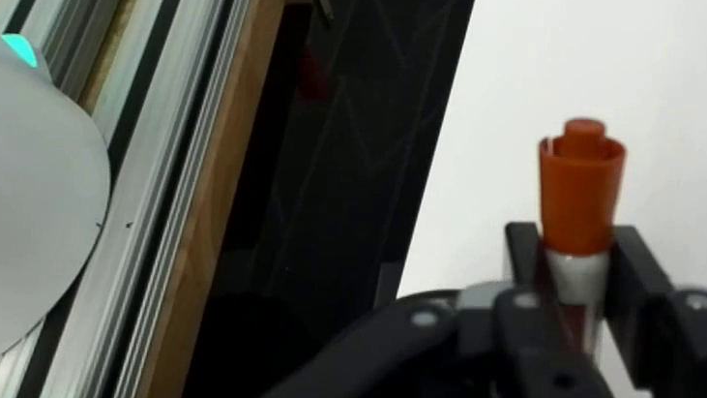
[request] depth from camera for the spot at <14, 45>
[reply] approximately 0.342 metres
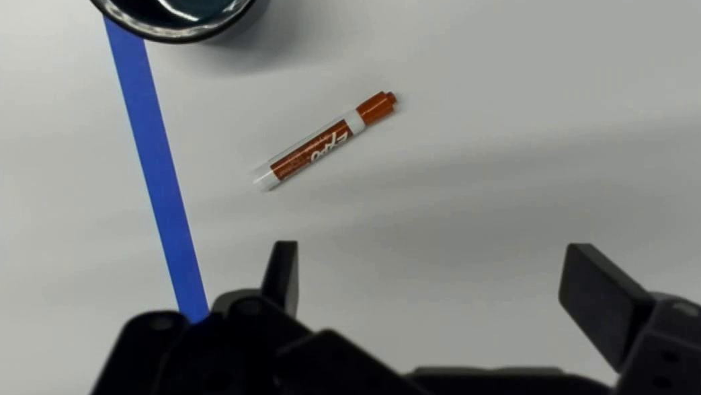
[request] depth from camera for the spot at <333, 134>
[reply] approximately 0.371 metres
